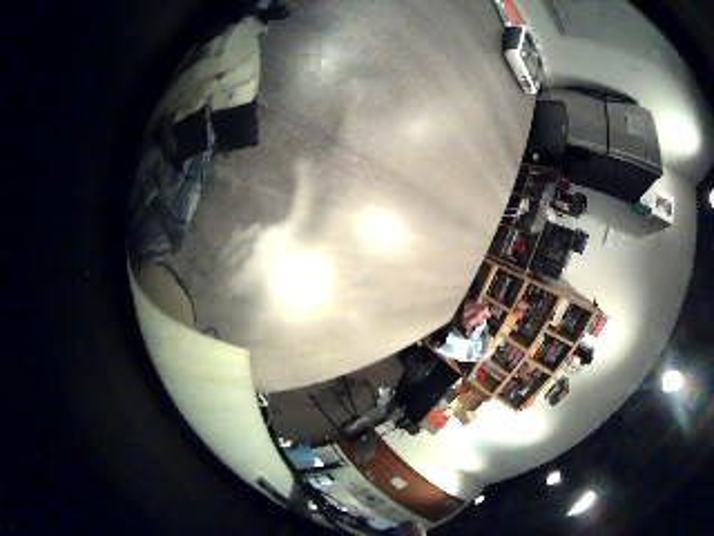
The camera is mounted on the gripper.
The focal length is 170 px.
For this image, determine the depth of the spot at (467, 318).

Roughly 1268 millimeters.

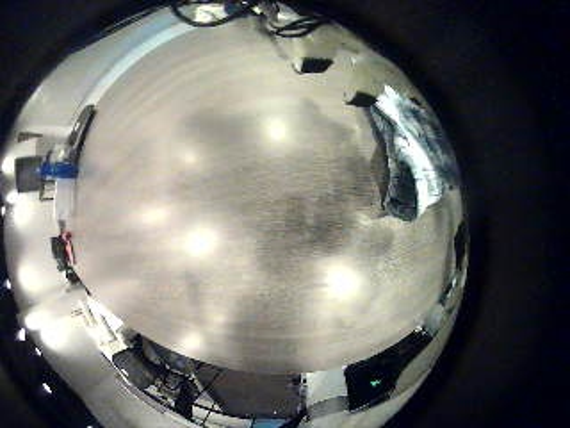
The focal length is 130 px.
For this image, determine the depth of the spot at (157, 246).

Roughly 180 millimeters.

